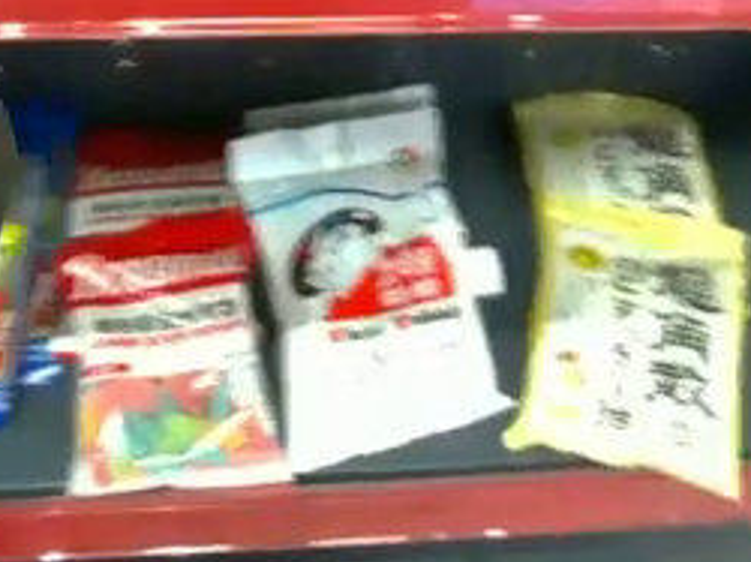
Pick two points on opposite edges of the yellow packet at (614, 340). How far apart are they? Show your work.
Real size ≈ 12.9 cm
Opposite edges: (534, 326), (741, 363)
Size in the image = sqrt((741 - 534)^2 + (363 - 326)^2) = 210 px
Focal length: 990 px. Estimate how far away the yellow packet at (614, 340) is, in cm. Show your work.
Depth = focal length * real size / size in the image = 990 * 12.9 / 210 = 60.8 cm
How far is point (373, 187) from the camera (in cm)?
65.2
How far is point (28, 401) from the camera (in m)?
0.599
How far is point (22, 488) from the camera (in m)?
0.569
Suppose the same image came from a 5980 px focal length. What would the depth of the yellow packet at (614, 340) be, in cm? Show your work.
Depth = focal length * real size / size in the image = 5980 * 12.9 / 210 = 367.3 cm
